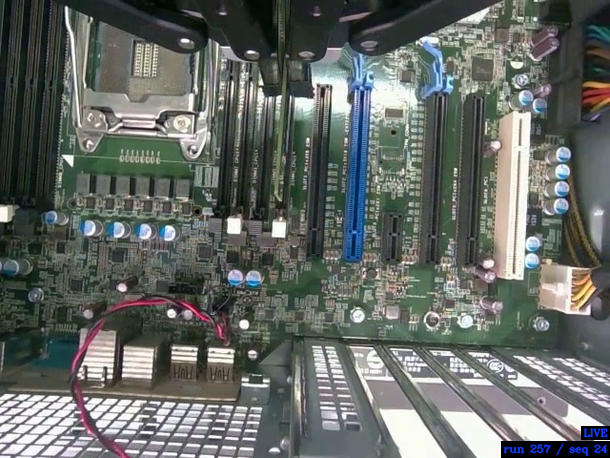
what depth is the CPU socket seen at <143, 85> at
approximately 0.200 m
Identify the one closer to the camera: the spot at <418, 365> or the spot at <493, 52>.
the spot at <418, 365>
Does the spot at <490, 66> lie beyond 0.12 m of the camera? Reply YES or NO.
YES
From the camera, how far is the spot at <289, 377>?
approximately 0.180 m
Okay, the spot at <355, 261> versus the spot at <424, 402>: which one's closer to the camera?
the spot at <424, 402>
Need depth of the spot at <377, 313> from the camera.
approximately 0.203 m
